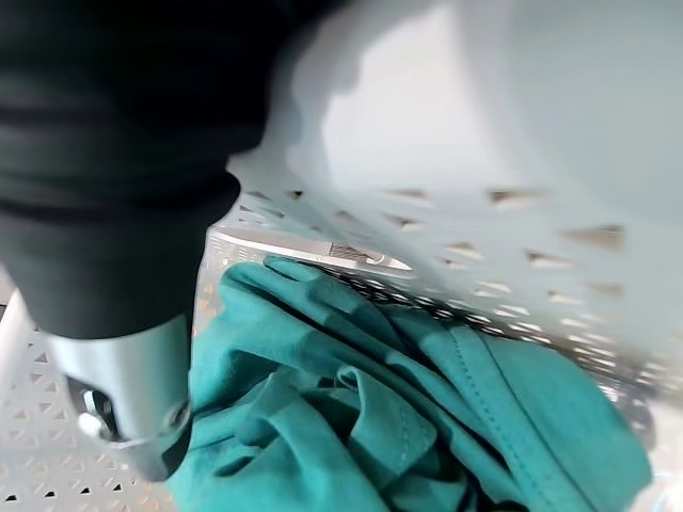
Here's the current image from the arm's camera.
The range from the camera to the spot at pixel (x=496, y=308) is 3.9in.
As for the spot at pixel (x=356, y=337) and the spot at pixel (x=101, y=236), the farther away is the spot at pixel (x=356, y=337).
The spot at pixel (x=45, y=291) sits 2.4in from the camera.
